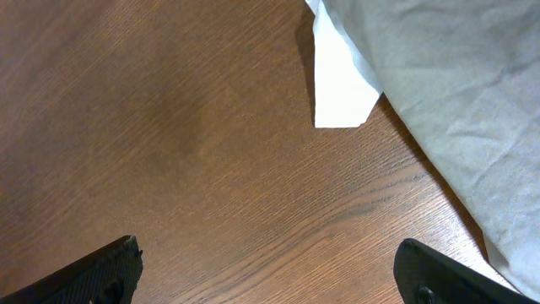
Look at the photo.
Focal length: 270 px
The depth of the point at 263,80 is 26 cm.
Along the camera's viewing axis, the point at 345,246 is 25 cm out.
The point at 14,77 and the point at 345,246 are 39 cm apart.
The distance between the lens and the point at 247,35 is 26 cm.
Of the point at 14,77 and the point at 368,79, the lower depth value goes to the point at 368,79.
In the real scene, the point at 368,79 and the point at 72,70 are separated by 30 cm, point to point.
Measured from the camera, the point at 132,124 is 28 cm away.
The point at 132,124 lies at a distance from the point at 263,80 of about 14 cm.
